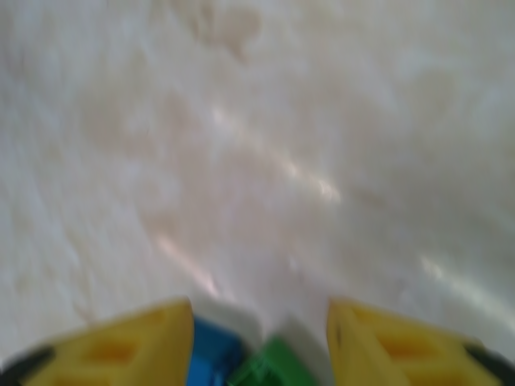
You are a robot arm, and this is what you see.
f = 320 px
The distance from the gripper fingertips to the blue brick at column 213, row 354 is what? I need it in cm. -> Approx. 6.3 cm
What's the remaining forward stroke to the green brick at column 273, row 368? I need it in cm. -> Approx. 2.0 cm
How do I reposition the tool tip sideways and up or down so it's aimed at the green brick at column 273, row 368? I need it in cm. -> Right: 0.6 cm, down: 5.1 cm
